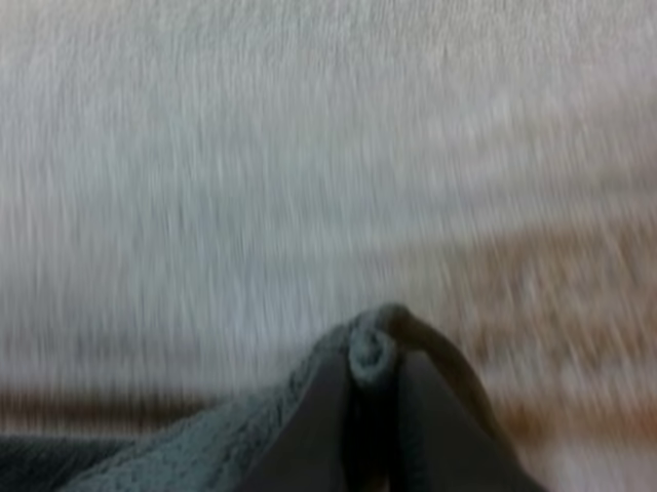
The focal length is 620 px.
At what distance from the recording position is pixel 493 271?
26.9cm

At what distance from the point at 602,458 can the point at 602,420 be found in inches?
0.58

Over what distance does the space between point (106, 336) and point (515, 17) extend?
25.0cm

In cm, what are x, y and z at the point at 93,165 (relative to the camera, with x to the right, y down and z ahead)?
(-12.9, -4.8, 33.6)

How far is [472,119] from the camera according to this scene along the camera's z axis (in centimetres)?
28.0

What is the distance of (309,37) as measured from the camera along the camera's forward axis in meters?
0.308

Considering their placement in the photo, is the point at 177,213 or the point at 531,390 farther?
the point at 177,213

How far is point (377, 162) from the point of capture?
11.43 inches

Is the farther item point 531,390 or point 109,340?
point 109,340

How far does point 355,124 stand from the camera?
11.63 inches

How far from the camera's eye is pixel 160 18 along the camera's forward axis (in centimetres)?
33.4

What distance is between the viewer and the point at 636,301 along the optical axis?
252 mm

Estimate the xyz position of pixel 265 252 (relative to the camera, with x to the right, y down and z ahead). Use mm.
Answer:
(-34, -1, 301)

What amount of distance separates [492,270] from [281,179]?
10.8 cm

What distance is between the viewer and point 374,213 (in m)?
0.288

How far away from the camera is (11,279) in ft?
1.124

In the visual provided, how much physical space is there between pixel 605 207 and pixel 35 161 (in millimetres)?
291

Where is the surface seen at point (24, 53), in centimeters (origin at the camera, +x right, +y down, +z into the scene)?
(-17.7, -11.5, 35.8)

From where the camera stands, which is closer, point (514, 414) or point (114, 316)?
point (514, 414)

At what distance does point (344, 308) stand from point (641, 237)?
0.127 m

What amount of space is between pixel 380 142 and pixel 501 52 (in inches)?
2.60
